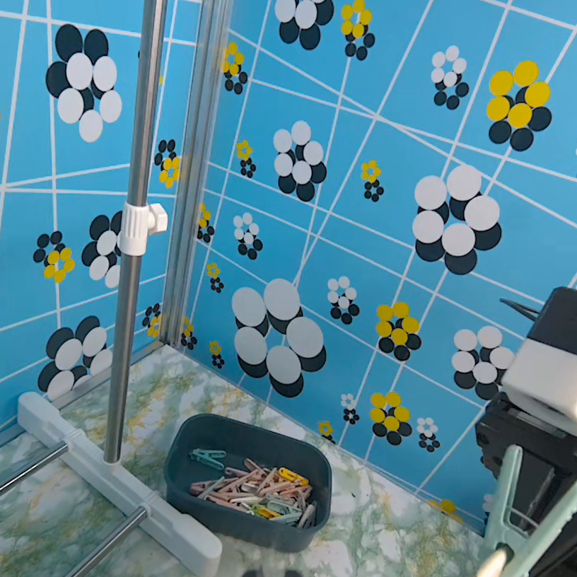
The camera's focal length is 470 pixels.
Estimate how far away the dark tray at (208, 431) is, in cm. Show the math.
True size ≈ 17.6 cm
Opposite edges: (233, 536), (265, 430)
Size in the image = √((265 − 233)² + (536 − 430)²) = 111 px
Distance = focal length × true size ÷ size in the image = 470 × 17.6 ÷ 111 = 74.5 cm
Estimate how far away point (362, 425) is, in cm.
91.7
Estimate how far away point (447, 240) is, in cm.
72.0
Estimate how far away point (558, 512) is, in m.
0.211
